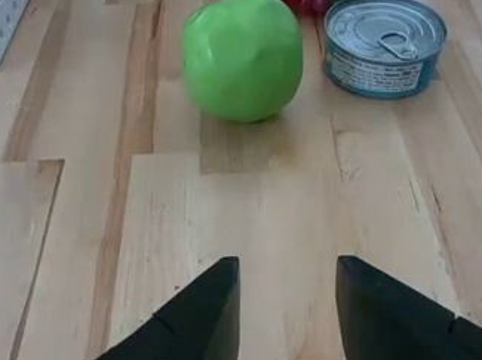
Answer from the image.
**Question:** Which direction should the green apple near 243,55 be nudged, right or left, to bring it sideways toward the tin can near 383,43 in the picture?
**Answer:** Right

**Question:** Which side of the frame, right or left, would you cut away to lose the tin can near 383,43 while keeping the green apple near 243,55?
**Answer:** Right

